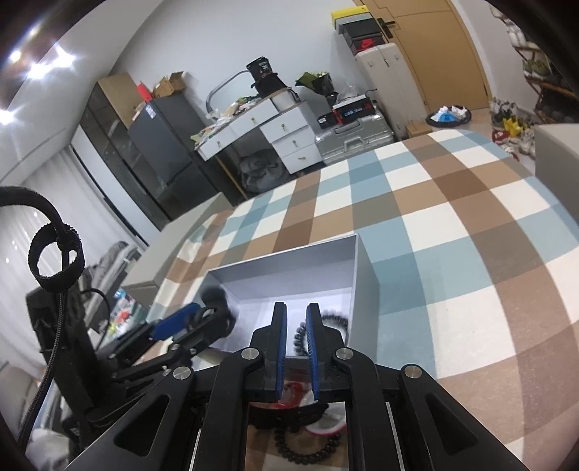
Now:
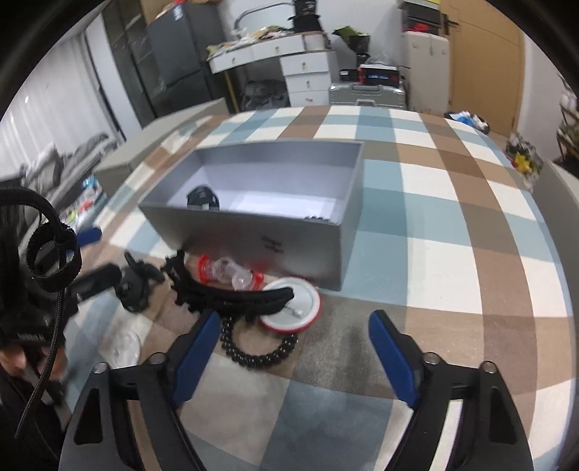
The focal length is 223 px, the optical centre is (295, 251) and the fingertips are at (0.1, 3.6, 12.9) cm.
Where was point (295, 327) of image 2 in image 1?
[335, 429]
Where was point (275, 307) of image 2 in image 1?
[315, 418]
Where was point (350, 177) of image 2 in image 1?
[353, 268]
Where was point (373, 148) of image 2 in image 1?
[372, 209]
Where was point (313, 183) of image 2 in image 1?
[325, 280]
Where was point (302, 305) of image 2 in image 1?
[338, 409]
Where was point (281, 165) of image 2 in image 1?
[290, 273]
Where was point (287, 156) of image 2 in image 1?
[292, 263]
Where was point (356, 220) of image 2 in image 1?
[375, 305]
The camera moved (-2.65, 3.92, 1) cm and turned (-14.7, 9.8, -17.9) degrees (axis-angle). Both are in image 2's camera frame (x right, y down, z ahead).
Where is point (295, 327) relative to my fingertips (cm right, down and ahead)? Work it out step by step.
Match in image 1: (335, 429)
Lens distortion: significant, but it mostly cancels in the depth
With the camera's turn undone = (335, 429) rotated by (14.7, -9.8, 17.9) degrees = (254, 348)
Parallax in x = 254 - 295 = -41 px
Pixels from centre = 254 - 295 = -41 px
Depth = (focal length * move right - pixels from centre * move ahead) / parallax = (223 * (-2.65) - (-41) * 1) / (-41) = (-590.95 - (-41)) / (-41) = -549.95 / (-41) = 13.4 cm
Right of the camera = (x - centre x) * depth / focal length = (295 - 295) * 13.4 / 223 = 0.0 cm
Down from the camera = (y - centre y) * depth / focal length = (327 - 251) * 13.4 / 223 = 4.6 cm
From the fingertips = (right, down, depth) - fingertips = (0.0, 4.6, 13.4) - (0.1, 3.6, 12.9) = (-0.1, 1.0, 0.5) cm
Between the fingers? maybe
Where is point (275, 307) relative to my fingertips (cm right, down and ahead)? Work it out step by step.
Match in image 1: (315, 418)
Lens distortion: too large to triangulate
Estimated depth: about 12.8 cm
Right of the camera = (x - centre x) * depth / focal length = (275 - 295) * 12.8 / 223 = -1.1 cm
Down from the camera = (y - centre y) * depth / focal length = (307 - 251) * 12.8 / 223 = 3.2 cm
From the fingertips = (right, down, depth) - fingertips = (-1.1, 3.2, 12.8) - (0.1, 3.6, 12.9) = (-1.2, -0.4, -0.1) cm
Between the fingers? yes
